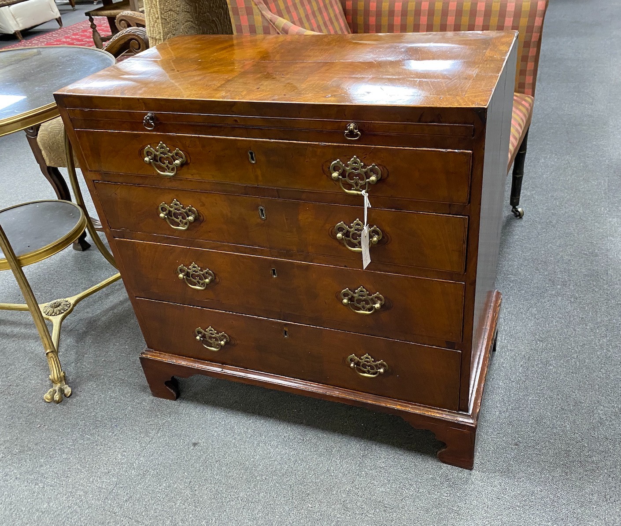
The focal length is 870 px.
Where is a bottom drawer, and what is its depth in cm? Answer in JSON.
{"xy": [305, 353], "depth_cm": 184.2}
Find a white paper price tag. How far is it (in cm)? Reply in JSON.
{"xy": [365, 247], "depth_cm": 157.9}
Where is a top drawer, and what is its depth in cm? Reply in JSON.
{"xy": [284, 163], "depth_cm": 156.8}
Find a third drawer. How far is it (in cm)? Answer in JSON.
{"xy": [296, 291], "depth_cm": 174.3}
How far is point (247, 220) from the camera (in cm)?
167.7
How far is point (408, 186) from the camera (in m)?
1.508
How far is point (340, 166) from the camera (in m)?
1.524
